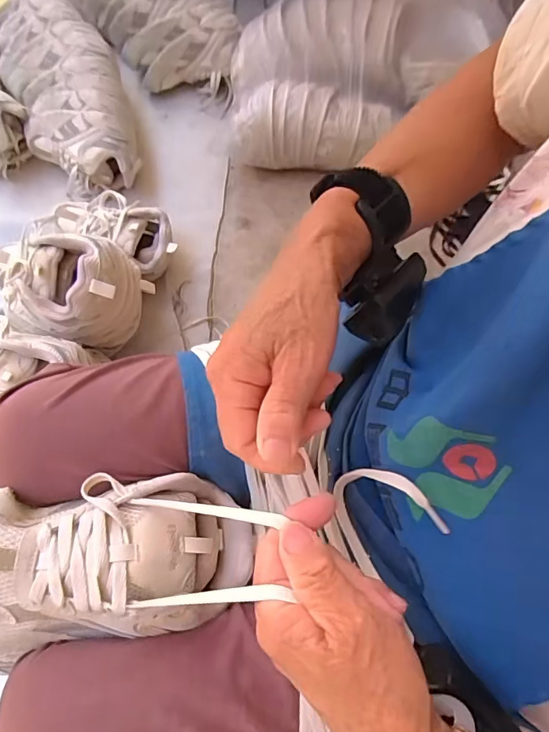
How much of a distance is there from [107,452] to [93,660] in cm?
13.5

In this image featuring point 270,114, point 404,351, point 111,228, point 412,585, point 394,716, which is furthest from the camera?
point 270,114

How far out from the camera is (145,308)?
0.851 meters

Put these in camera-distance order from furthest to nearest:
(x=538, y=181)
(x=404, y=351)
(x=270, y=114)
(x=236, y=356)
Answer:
(x=270, y=114) > (x=404, y=351) > (x=538, y=181) > (x=236, y=356)

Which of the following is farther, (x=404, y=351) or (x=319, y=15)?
(x=319, y=15)

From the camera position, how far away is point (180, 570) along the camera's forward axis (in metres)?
0.288

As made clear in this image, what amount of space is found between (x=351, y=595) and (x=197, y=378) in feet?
0.671

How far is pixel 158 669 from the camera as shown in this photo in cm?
26.3

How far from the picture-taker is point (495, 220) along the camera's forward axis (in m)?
0.285

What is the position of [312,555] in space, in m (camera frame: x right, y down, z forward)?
(0.018, 0.091, 0.210)

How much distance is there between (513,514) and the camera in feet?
0.807

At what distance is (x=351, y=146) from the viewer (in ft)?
2.988

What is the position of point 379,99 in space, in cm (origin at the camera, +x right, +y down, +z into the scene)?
(19.0, -49.0, 96.7)

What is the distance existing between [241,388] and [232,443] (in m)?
0.031

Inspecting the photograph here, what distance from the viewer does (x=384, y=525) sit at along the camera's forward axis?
0.989 feet

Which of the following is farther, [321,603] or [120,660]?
[120,660]

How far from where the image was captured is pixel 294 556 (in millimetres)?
211

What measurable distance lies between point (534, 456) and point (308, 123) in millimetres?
828

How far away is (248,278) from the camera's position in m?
0.924

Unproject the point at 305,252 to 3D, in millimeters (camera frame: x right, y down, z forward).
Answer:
(15, -57, 252)

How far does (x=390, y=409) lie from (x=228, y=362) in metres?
0.125

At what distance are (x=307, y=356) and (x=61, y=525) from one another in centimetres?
19.0

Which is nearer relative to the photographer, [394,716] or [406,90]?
[394,716]
